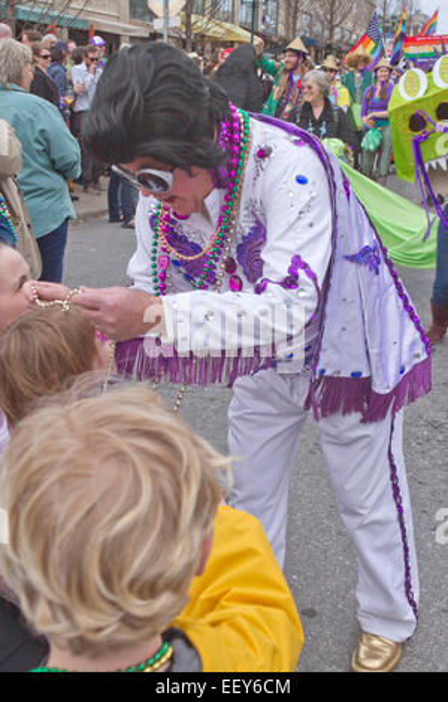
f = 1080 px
- Give me the width of the gold shoe, please.
A) 27 centimetres
B) 44 centimetres
C) 16 centimetres
D) 10 centimetres
- D
- what length is the dark sunglasses at [148, 179]
A) 7 centimetres
B) 13 centimetres
C) 2 centimetres
D) 4 centimetres
- B
- What is the length of the purple bead necklace at [226, 220] at its widest or tallest, whichever is longer?
A) 22 centimetres
B) 47 centimetres
C) 5 centimetres
D) 10 centimetres
- B
- Planning a pinch grasp: is the purple bead necklace at [226, 220] narrower than the 8 centimetres finger gap?
A) No
B) Yes
- A
